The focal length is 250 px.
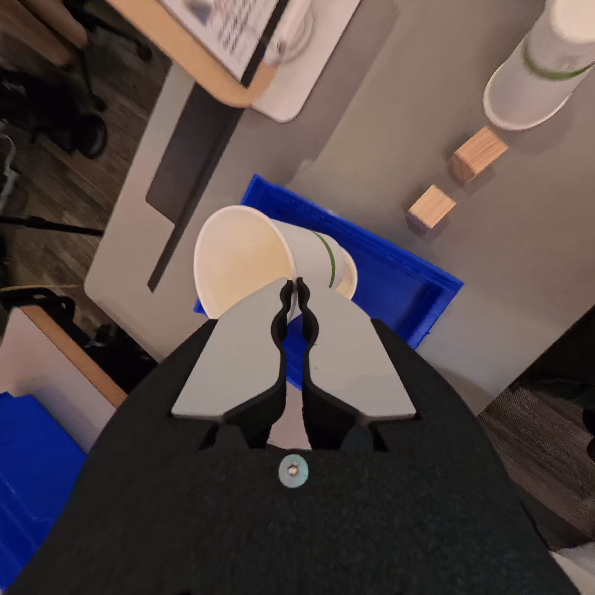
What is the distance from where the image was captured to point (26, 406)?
493 mm

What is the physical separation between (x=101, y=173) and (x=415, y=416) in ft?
6.739

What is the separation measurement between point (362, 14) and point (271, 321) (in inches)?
19.76

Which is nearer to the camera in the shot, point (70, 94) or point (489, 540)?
point (489, 540)

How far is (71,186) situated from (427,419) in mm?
2268

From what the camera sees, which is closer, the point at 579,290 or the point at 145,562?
the point at 145,562

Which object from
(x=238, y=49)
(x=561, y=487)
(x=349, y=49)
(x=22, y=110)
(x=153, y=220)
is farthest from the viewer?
(x=22, y=110)

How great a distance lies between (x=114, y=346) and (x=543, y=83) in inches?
37.28

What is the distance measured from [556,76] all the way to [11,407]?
93.6 cm

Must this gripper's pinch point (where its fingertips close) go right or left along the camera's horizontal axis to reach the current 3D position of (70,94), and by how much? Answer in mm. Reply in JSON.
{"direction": "left", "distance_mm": 1318}

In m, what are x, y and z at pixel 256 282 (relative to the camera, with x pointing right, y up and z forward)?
(-0.031, 0.011, 0.187)

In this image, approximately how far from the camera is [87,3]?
1.412 m

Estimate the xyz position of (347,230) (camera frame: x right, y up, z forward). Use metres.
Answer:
(0.063, 0.085, 0.315)

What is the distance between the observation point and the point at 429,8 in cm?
33.3

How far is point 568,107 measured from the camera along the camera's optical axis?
0.300 metres

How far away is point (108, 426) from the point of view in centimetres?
6.0

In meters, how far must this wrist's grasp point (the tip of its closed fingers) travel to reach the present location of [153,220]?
0.488

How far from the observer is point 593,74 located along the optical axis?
0.291 meters

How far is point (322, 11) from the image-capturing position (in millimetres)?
369

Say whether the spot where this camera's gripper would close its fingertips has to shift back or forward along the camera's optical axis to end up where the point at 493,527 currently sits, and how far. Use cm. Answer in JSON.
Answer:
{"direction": "back", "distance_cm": 10.1}

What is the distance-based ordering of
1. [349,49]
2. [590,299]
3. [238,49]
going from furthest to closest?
[349,49], [590,299], [238,49]

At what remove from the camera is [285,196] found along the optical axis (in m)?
0.331

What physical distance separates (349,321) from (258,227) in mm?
99

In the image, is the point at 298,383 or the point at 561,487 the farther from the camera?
the point at 561,487

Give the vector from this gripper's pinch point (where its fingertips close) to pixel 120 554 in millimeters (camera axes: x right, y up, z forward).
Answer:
(-27, -50, -104)

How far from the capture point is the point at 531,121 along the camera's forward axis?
307 mm

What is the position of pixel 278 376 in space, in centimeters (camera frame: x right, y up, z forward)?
(-0.6, -2.3, 7.2)
